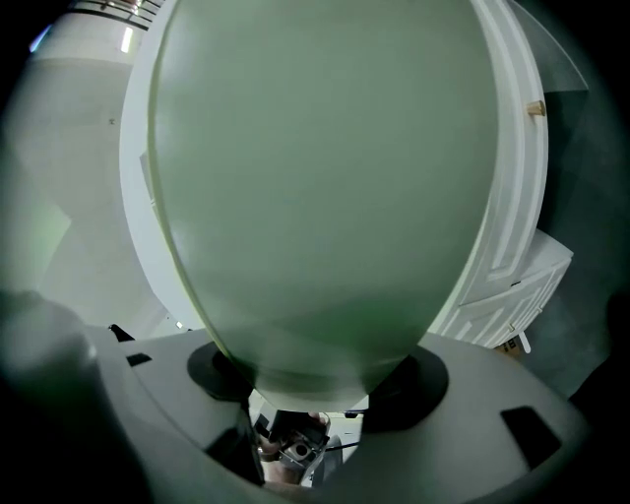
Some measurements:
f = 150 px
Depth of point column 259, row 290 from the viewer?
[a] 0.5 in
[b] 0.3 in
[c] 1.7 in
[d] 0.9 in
c
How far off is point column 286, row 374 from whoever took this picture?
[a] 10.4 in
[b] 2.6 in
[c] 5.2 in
b
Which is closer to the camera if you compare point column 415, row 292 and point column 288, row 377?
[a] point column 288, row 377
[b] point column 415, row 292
b
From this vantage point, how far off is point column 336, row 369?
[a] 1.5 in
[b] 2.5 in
b
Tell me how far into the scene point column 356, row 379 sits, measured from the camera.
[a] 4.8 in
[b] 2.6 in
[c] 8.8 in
b
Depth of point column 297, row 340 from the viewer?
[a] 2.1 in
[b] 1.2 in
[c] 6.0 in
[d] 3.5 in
a
